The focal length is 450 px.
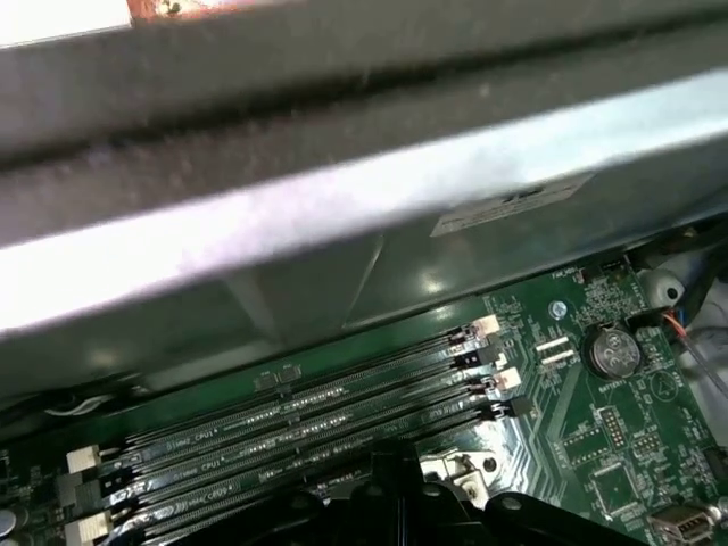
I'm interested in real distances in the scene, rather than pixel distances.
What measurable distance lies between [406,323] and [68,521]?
0.13 m

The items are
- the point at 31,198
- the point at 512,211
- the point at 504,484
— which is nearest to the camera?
the point at 31,198

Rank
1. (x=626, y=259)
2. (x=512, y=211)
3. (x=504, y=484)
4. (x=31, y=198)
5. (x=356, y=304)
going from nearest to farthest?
(x=31, y=198) < (x=512, y=211) < (x=356, y=304) < (x=504, y=484) < (x=626, y=259)

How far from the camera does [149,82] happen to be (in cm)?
2.9

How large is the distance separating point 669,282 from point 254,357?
0.645 ft

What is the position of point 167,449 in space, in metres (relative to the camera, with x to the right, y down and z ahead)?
(-0.069, 0.060, 0.156)

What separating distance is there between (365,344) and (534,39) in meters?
0.15

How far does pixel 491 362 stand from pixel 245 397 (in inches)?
3.69

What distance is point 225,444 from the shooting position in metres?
0.16

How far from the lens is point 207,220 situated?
29 millimetres

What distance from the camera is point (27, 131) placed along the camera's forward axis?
28 millimetres

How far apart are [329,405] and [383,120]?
0.15 m

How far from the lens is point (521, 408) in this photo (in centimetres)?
16.0

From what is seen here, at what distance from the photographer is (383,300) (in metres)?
0.15

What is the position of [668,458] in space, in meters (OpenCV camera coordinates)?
(0.123, 0.073, 0.180)

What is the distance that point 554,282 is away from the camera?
0.19 meters

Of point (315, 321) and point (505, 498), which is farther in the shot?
point (315, 321)

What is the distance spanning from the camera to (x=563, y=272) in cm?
19.6

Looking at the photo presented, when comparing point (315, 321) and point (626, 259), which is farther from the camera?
point (626, 259)

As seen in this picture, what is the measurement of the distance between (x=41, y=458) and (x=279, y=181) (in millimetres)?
176

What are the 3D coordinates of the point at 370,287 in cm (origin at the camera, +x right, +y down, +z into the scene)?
(0.2, 0.2, 12.2)

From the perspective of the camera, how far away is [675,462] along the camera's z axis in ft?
0.59

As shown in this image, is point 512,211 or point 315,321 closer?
point 512,211
